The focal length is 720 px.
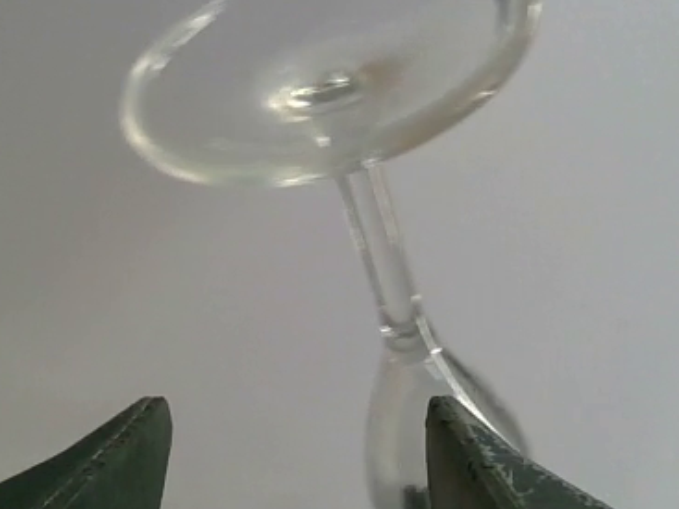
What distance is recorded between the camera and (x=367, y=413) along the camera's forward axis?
0.674 m

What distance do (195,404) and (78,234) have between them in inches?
7.90

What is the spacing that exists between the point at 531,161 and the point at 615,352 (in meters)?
0.203

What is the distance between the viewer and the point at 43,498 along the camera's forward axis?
0.289 ft

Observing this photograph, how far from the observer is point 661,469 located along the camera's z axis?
0.687 meters

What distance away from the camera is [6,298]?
68.8 cm

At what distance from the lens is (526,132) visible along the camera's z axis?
71.5cm

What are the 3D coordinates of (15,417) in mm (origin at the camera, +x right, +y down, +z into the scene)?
(-306, 154, 668)

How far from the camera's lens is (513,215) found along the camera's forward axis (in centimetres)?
70.8

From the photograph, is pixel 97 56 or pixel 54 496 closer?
pixel 54 496

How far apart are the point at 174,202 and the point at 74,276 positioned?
0.119 meters

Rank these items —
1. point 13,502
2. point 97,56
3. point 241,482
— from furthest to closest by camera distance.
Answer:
1. point 97,56
2. point 241,482
3. point 13,502

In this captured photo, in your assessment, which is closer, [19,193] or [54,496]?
[54,496]

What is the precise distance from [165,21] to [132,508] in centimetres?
68.8

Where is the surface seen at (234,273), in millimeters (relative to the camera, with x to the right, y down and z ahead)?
(-101, 18, 689)

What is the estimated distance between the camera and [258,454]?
0.664 metres

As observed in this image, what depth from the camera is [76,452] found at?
0.107 meters

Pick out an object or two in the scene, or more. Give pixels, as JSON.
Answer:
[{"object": "wine glass", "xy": [374, 239]}]
